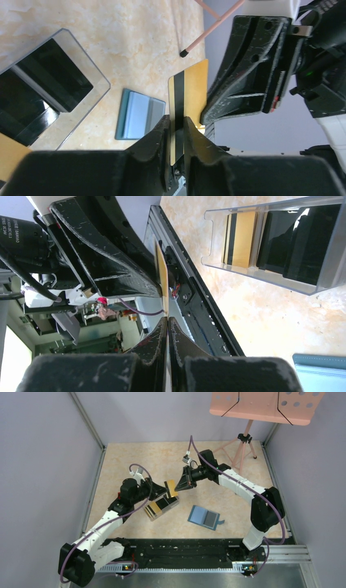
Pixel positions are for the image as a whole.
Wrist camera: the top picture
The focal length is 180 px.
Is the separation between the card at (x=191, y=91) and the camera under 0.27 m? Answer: Yes
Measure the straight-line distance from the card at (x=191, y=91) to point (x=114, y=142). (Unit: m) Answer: 0.258 m
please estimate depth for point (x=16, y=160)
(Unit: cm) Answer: 19.2 cm
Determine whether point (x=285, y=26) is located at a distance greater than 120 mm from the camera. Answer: Yes
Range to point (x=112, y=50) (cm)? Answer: 33.6 cm
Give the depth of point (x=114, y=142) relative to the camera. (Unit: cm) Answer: 34.3 cm
